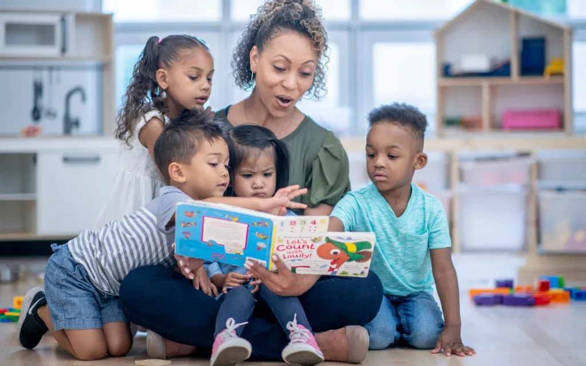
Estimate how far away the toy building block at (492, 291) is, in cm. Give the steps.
Endpoints: (469, 295), (509, 288)
Real span ~ 17.5 cm
Apparent span = sqrt((509 - 469)**2 + (295 - 288)**2) = 41 px
Focal length ~ 700 px
Depth = focal length * real span / apparent span = 700 * 17.5 / 41 = 298.8 cm
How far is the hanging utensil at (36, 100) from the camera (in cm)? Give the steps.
Endpoints: (39, 71), (36, 123)
Real span ~ 35.6 cm
Apparent span = sqrt((39 - 36)**2 + (123 - 71)**2) = 52 px
Depth = focal length * real span / apparent span = 700 * 35.6 / 52 = 479.2 cm
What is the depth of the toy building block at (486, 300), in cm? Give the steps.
Endpoints: (473, 299), (502, 299)
Real span ~ 11.7 cm
Apparent span = 502 - 473 = 29 px
Depth = focal length * real span / apparent span = 700 * 11.7 / 29 = 282.4 cm
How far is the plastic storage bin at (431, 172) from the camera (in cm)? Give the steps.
Endpoints: (430, 151), (431, 193)
Real span ~ 25.6 cm
Apparent span = sqrt((431 - 430)**2 + (193 - 151)**2) = 42 px
Depth = focal length * real span / apparent span = 700 * 25.6 / 42 = 426.7 cm
